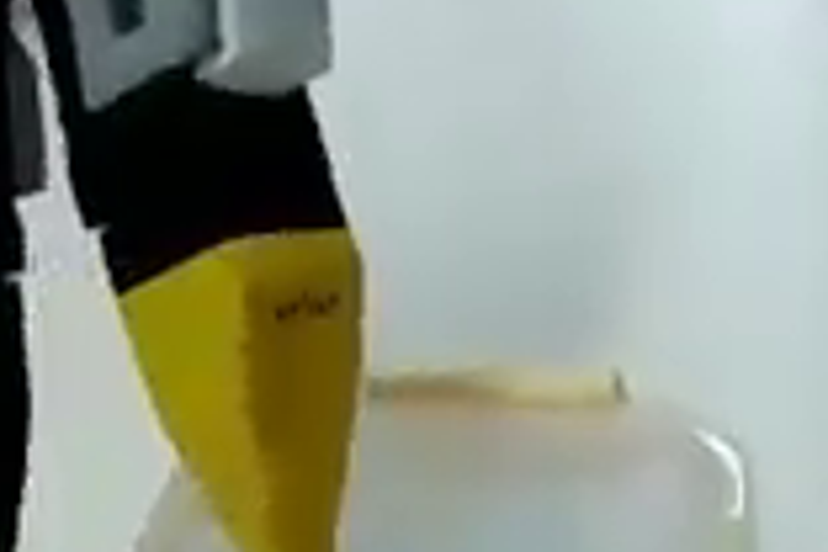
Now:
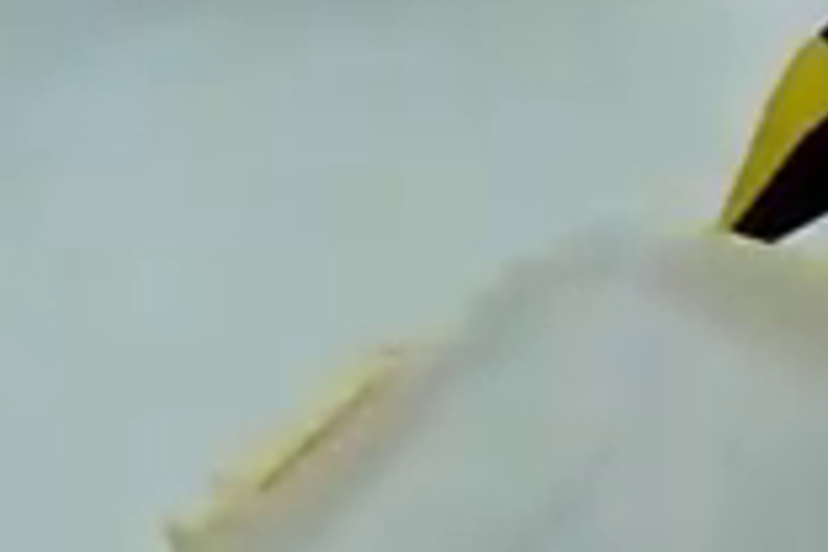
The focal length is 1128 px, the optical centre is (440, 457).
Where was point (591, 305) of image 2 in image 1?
out of view
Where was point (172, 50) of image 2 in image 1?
out of view
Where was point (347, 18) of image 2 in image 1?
out of view
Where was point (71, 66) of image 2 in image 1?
out of view
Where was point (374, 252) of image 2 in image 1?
out of view
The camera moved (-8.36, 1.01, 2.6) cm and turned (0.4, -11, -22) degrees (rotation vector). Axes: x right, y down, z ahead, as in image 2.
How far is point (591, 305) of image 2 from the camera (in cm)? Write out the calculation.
In image 1: out of view, so can't triangulate
Depth ≈ 23.1 cm
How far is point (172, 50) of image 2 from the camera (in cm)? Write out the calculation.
In image 1: out of view, so can't triangulate
Depth ≈ 54.6 cm
